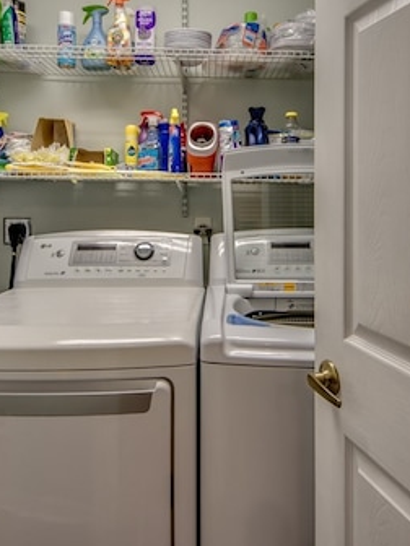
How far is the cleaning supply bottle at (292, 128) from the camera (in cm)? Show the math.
Endpoints: (291, 110), (291, 143)
Actual size ≈ 13.9 cm
Size in the image = 143 - 110 = 33 px
Focal length ≈ 460 px
Depth = focal length · actual size / size in the image = 460 · 13.9 / 33 = 193.8 cm
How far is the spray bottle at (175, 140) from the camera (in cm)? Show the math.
Endpoints: (176, 107), (176, 172)
Actual size ≈ 27.9 cm
Size in the image = 172 - 107 = 65 px
Depth = focal length · actual size / size in the image = 460 · 27.9 / 65 = 197.4 cm
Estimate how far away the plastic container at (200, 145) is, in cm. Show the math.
Endpoints: (203, 121), (200, 175)
Actual size ≈ 22.9 cm
Size in the image = √((203 - 200)² + (175 - 121)²) = 54 px
Depth = focal length · actual size / size in the image = 460 · 22.9 / 54 = 195.1 cm
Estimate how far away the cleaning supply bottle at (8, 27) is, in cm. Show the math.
Endpoints: (7, 6), (9, 44)
Actual size ≈ 16.2 cm
Size in the image = √((9 - 7)² + (44 - 6)²) = 38 px
Depth = focal length · actual size / size in the image = 460 · 16.2 / 38 = 196.1 cm
